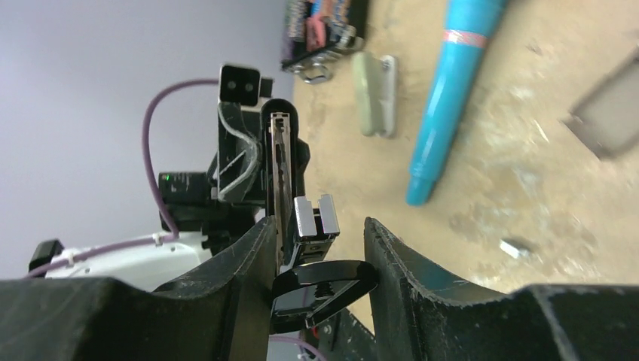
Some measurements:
**The stapler located at column 320, row 282 nearer to the lens than the metal staple channel located at column 280, row 173?**
Yes.

**From the point at column 433, row 22, how far is the metal staple channel located at column 280, row 173?**
266mm.

**Is the distance from the camera to the point at column 385, row 113 smaller than the distance from the camera to the point at column 223, row 104?**
No.

**Tell me the distance between the camera and the point at column 398, row 265.**
88mm.

**Need the farther of the point at column 356, row 208 and the point at column 433, row 22 from the camera.**
The point at column 356, row 208.

**depth of the point at column 136, row 182**
687mm.

